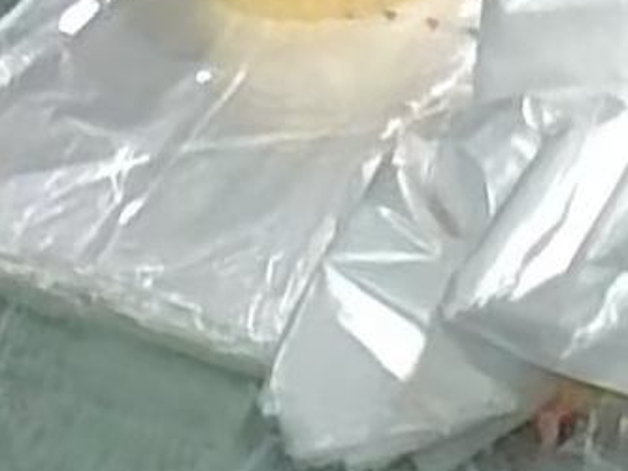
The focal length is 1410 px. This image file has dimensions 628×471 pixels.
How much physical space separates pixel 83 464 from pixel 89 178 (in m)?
0.12

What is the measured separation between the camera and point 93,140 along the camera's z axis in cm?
57.3

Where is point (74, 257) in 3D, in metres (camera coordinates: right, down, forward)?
(-0.090, 0.008, 0.535)

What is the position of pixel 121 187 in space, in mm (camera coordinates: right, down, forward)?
(-75, -19, 554)

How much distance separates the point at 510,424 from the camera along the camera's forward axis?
1.518ft

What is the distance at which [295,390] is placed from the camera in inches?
18.31

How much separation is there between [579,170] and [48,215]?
0.23 meters

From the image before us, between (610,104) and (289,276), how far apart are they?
0.14 m

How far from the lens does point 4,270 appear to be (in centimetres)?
53.7

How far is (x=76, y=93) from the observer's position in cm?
59.2

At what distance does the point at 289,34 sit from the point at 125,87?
75 millimetres

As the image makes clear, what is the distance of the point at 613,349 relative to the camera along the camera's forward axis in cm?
40.7

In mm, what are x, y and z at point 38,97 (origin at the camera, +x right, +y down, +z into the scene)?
(-114, -57, 591)

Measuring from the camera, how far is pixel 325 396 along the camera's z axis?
46.0 cm

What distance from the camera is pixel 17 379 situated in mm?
533

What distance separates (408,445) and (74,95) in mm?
224

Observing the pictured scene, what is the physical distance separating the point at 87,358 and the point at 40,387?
20 millimetres

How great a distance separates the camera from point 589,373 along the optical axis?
0.41 m
